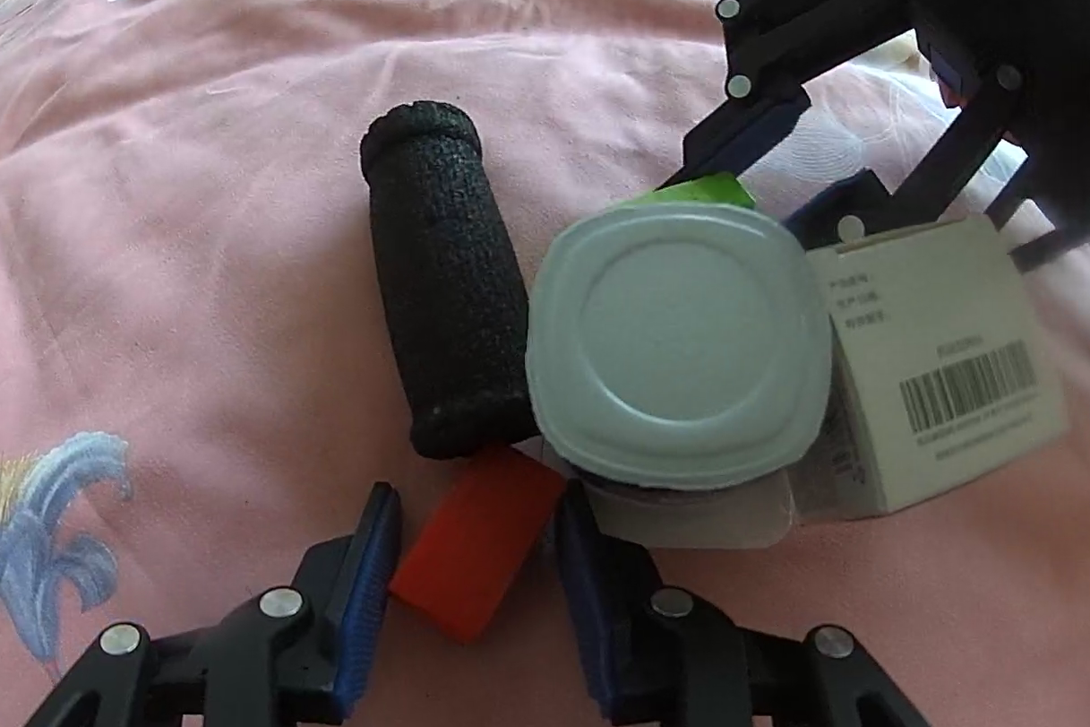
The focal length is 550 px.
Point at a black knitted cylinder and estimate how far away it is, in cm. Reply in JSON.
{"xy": [454, 293], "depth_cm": 11.1}
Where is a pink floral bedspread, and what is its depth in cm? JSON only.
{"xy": [75, 362], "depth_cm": 12.7}
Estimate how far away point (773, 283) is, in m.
0.07
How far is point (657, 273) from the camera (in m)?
0.08
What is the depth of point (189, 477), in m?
0.11
